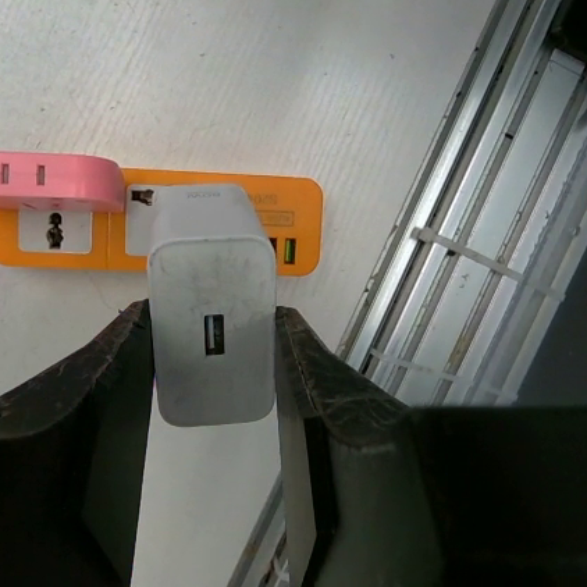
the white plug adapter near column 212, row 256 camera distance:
13 cm
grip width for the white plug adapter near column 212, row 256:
3 cm
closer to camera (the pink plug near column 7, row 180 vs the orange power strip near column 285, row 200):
The pink plug
